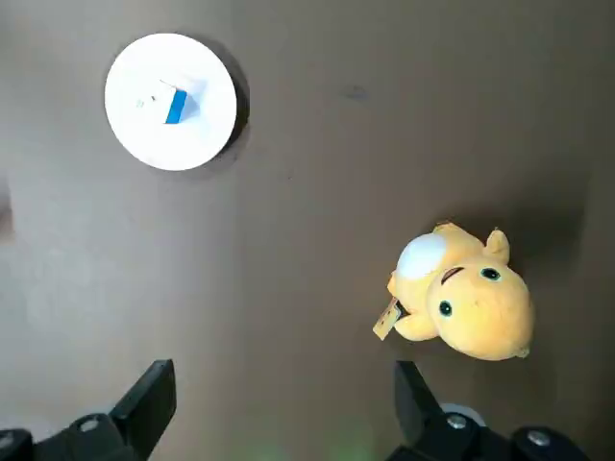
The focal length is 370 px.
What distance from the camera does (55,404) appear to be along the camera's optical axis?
0.637 metres

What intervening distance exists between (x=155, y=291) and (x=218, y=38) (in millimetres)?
394

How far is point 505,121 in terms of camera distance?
1.802 feet

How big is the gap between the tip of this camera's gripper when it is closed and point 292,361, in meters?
0.498

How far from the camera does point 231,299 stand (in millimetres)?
601

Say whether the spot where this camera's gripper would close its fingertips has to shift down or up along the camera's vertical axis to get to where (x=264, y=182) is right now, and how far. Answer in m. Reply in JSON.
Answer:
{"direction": "up", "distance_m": 0.129}

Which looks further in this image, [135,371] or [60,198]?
[135,371]

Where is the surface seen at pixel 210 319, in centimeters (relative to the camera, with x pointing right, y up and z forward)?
(-16.0, -14.3, 60.7)

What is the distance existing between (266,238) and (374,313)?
0.215 meters

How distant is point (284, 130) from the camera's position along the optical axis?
0.546 m

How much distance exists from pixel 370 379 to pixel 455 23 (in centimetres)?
56.9

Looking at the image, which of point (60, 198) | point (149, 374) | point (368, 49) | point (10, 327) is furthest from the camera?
point (10, 327)

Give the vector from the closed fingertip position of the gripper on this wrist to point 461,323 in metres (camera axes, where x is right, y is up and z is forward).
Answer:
(0.170, -0.041, 0.235)

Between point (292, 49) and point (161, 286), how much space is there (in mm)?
412

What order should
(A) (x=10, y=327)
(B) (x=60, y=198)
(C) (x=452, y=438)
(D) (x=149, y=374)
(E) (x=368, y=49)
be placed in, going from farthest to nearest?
(A) (x=10, y=327) → (B) (x=60, y=198) → (E) (x=368, y=49) → (D) (x=149, y=374) → (C) (x=452, y=438)

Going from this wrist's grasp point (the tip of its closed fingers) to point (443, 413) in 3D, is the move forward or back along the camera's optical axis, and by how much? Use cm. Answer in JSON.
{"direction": "back", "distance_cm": 4.9}

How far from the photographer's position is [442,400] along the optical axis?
646 millimetres

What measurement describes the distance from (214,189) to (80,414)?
466 mm

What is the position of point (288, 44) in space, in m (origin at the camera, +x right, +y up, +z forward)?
(-0.028, 0.264, 0.522)

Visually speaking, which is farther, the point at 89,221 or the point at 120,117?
the point at 89,221

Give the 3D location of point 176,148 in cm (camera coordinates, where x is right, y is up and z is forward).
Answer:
(-19.3, 12.2, 54.0)

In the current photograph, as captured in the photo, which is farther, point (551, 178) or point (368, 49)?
point (551, 178)

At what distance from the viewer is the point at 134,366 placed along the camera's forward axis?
2.045ft

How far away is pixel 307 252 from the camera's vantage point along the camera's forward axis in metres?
0.586

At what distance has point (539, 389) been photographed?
2.120 feet

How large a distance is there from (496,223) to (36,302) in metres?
0.747

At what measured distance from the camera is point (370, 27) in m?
0.519
